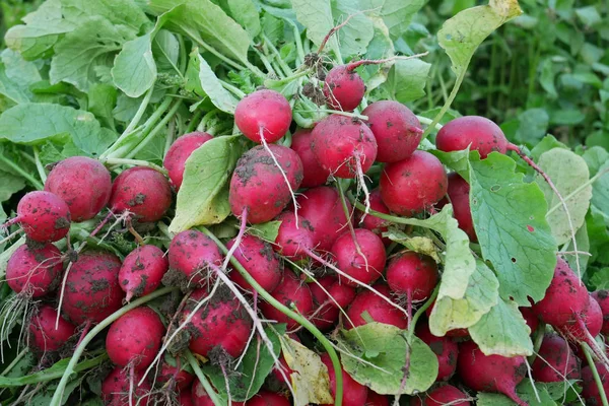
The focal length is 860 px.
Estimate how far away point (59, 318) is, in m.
0.413
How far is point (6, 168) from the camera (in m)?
0.494
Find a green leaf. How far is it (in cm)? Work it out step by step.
Pixel: (512, 226)
Edge pixels: (489, 155), (536, 299)
Size in the image = √((536 − 489)² + (299 − 155)²) = 151 px
Actual size ≈ 7.4 cm
Distance = focal length × actual size / size in the image = 860 × 7.4 / 151 = 42.1 cm
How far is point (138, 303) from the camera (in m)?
0.404
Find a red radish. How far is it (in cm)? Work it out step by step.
Pixel: (264, 183)
Edge pixels: (239, 215), (289, 148)
Size in the image = √((289 − 239)² + (215 − 148)²) = 84 px
Actual size ≈ 4.0 cm
Distance = focal length × actual size / size in the image = 860 × 4.0 / 84 = 41.0 cm
